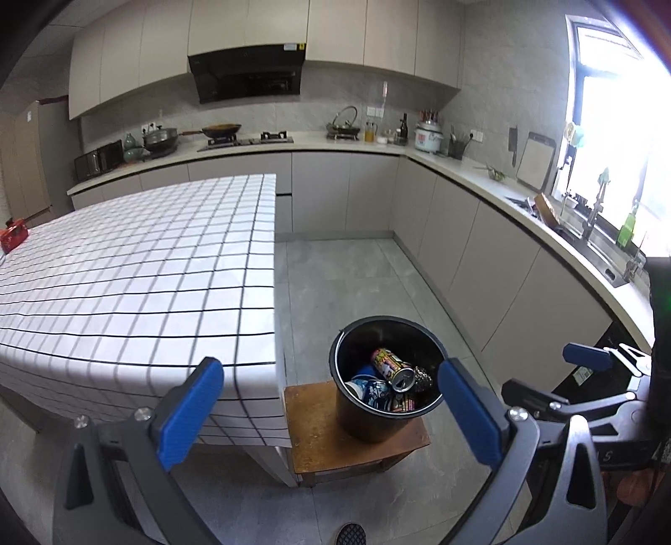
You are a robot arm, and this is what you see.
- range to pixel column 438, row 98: 6.2 ft
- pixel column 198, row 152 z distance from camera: 5.0 ft
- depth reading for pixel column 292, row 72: 5.0 ft
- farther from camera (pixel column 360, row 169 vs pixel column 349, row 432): pixel column 360, row 169
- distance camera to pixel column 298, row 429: 1.9 ft
